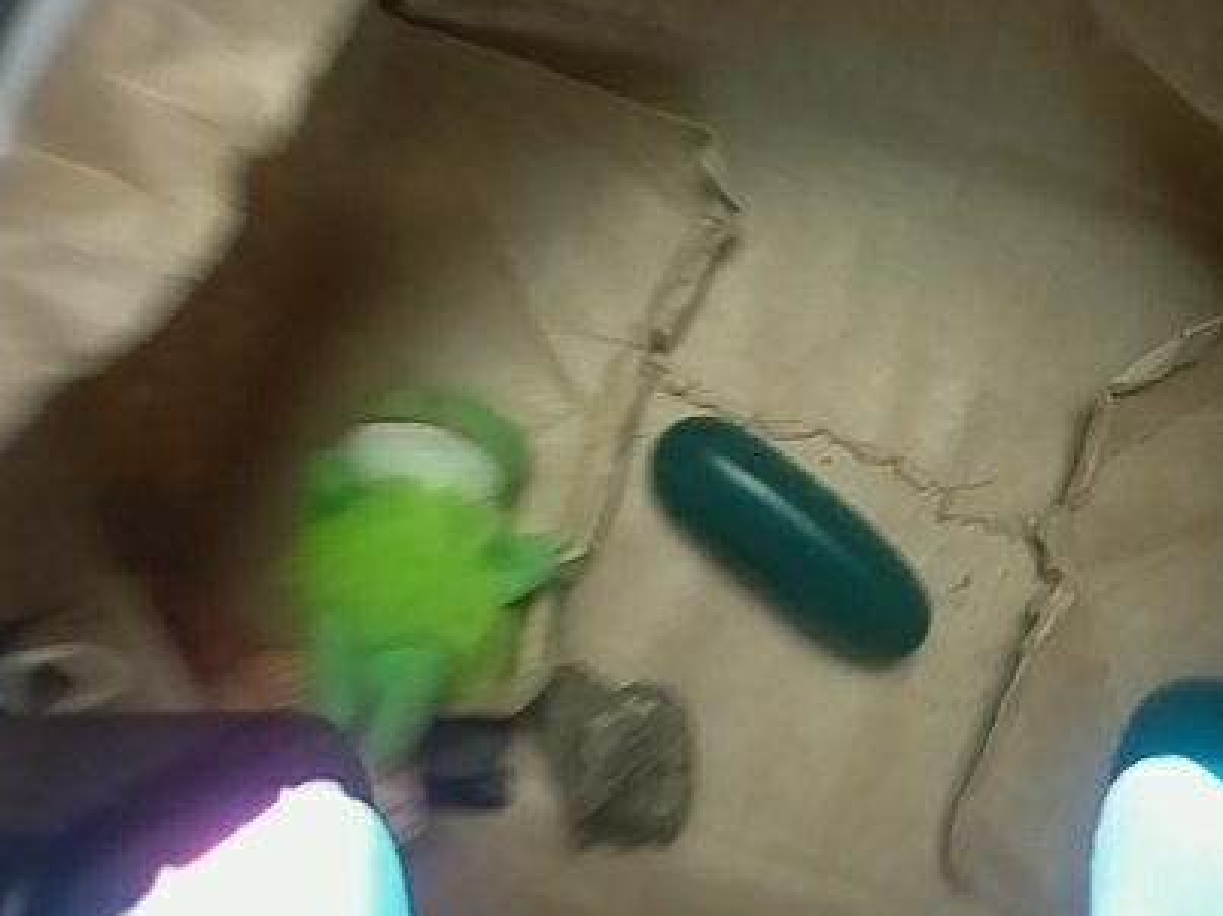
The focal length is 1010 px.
Would the dark green capsule @ 731,488 make it through a 1 centimetre-wide passage? no
The dark green capsule @ 731,488 — how long is it in centimetres? 7.2 centimetres
In three-dimensional space, how far apart are the lime-green plush toy @ 412,564 and the dark green capsule @ 731,488 in centimetres? 6.9 centimetres
Would you say the dark green capsule @ 731,488 or the lime-green plush toy @ 412,564 is farther from the camera? the dark green capsule
